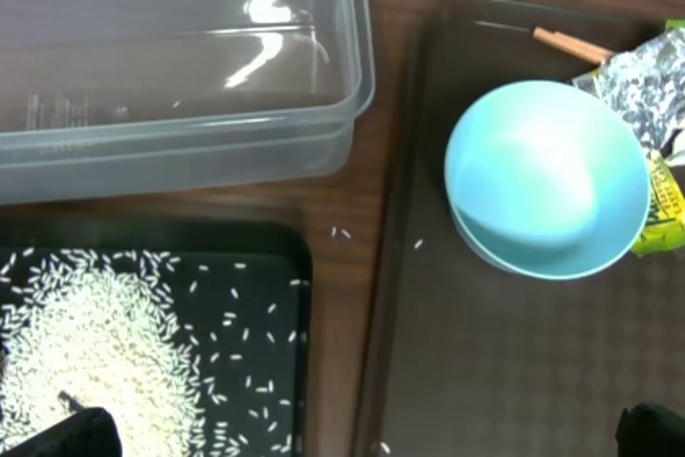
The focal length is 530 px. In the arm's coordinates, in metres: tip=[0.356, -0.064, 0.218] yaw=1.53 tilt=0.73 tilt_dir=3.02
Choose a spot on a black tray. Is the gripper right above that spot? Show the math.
Black tray: pixel (514, 358)
Where the gripper would land: (341, 406)
Offset right in the image ≈ 0.105 m
Offset up in the image ≈ 0.029 m
Image right, in the arm's axes = (cos(yaw), sin(yaw)) = (cos(1.53), sin(1.53)) = (0.041, 0.999)
Image up, in the arm's axes = (-sin(yaw), cos(yaw)) = (-0.999, 0.041)
Move = offset right · image right + offset up · image up = 0.105 · (0.041, 0.999) + 0.029 · (-0.999, 0.041) = (-0.025, 0.106) m
New position = tip + move = (0.356, -0.064) + (-0.025, 0.106) = (0.331, 0.042) m
Distance to move = √((-0.025)² + 0.106²) = 0.109 m
Lined up (within 0.02 m)? 0.109 ≥ 0.02, so no
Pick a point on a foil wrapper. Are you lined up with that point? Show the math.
Foil wrapper: pixel (651, 82)
Where the gripper would land: (341, 406)
Offset right in the image ≈ 0.186 m
Offset up in the image ≈ 0.195 m
Image right, in the arm's axes = (cos(yaw), sin(yaw)) = (cos(1.53), sin(1.53)) = (0.041, 0.999)
Image up, in the arm's axes = (-sin(yaw), cos(yaw)) = (-0.999, 0.041)
Move = offset right · image right + offset up · image up = 0.186 · (0.041, 0.999) + 0.195 · (-0.999, 0.041) = (-0.187, 0.194) m
New position = tip + move = (0.356, -0.064) + (-0.187, 0.194) = (0.169, 0.130) m
Distance to move = √((-0.187)² + 0.194²) = 0.269 m
Lined up (within 0.02 m)? 0.269 ≥ 0.02, so no
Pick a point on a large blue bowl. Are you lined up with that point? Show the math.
Large blue bowl: pixel (547, 172)
Where the gripper would land: (341, 406)
Offset right in the image ≈ 0.131 m
Offset up in the image ≈ 0.148 m
Image right, in the arm's axes = (cos(yaw), sin(yaw)) = (cos(1.53), sin(1.53)) = (0.041, 0.999)
Image up, in the arm's axes = (-sin(yaw), cos(yaw)) = (-0.999, 0.041)
Move = offset right · image right + offset up · image up = 0.131 · (0.041, 0.999) + 0.148 · (-0.999, 0.041) = (-0.142, 0.137) m
New position = tip + move = (0.356, -0.064) + (-0.142, 0.137) = (0.214, 0.073) m
Distance to move = √((-0.142)² + 0.137²) = 0.197 m
Lined up (within 0.02 m)? 0.197 ≥ 0.02, so no
